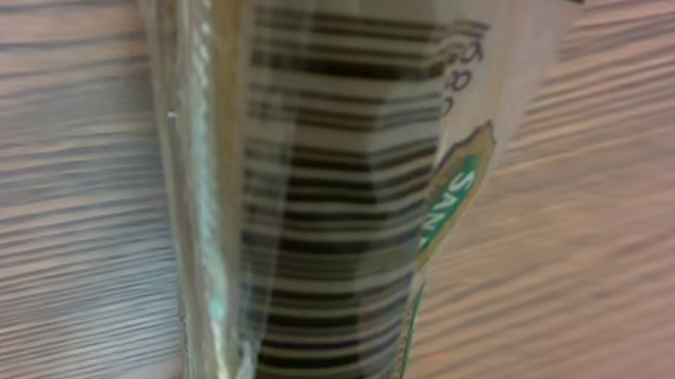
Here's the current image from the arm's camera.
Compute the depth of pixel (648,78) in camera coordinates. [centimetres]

20.2 cm

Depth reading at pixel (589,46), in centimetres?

19.1 cm

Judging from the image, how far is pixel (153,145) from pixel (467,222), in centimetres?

12.0 cm

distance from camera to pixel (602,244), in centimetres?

22.8 cm

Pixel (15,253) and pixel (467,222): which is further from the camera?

Pixel (467,222)

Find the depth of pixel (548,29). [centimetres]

17.7 cm

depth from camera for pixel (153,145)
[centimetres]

16.4 cm

